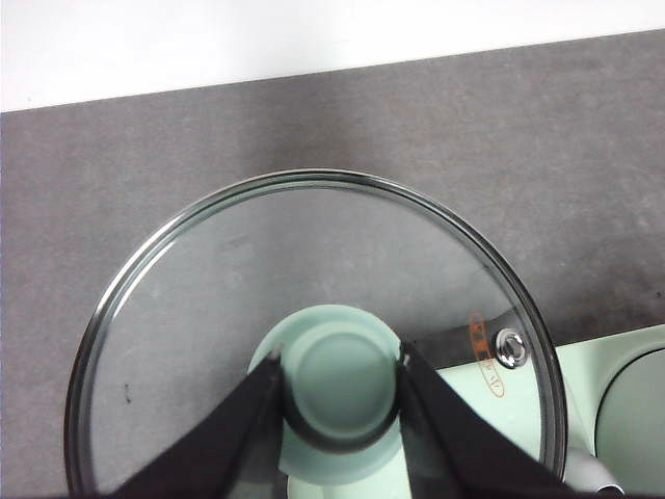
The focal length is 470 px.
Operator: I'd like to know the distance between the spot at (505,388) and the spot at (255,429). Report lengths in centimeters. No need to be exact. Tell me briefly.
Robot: A string stretched from the spot at (505,388) to the spot at (255,429) would measure 10 cm.
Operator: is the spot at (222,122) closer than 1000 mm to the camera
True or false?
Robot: True.
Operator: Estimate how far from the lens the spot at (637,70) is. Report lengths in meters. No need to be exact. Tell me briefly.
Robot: The camera is separated from the spot at (637,70) by 0.51 m.
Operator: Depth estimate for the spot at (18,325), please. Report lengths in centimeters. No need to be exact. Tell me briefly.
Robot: Measured from the camera, the spot at (18,325) is 38 cm away.
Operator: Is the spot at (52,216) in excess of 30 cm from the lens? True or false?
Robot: True.
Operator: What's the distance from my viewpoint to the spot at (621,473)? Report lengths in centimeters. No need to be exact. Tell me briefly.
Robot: Relative to the camera, the spot at (621,473) sits at a depth of 29 cm.
